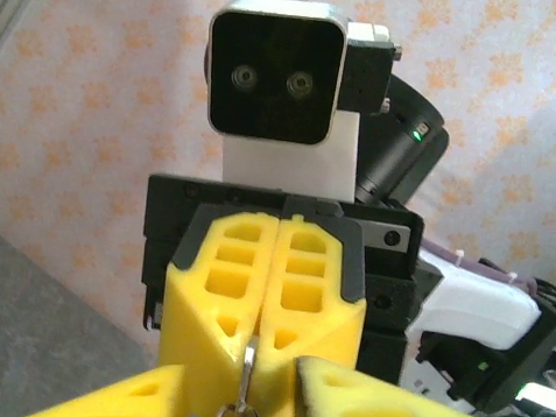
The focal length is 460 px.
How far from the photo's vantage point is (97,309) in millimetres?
815

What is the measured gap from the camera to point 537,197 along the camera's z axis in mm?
769

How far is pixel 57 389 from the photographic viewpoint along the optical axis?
559 mm

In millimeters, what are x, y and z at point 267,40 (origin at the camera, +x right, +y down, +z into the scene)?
(-3, -52, 141)

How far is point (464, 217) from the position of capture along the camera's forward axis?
2.552 feet

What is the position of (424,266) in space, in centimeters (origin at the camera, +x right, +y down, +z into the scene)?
(10.1, 4.0, 32.4)

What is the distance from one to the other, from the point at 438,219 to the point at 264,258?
0.710 metres

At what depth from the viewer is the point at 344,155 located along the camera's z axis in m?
0.173

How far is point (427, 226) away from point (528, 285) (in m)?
0.343

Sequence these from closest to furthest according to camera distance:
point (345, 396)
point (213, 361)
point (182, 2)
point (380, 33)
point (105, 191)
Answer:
point (345, 396), point (213, 361), point (380, 33), point (182, 2), point (105, 191)

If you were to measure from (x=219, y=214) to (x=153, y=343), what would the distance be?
75.8cm

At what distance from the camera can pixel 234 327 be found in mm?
101

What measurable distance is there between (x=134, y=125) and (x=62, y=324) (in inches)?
13.46

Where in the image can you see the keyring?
(247, 376)

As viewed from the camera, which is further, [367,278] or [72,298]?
[72,298]

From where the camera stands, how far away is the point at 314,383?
0.260 feet

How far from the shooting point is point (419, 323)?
349 mm
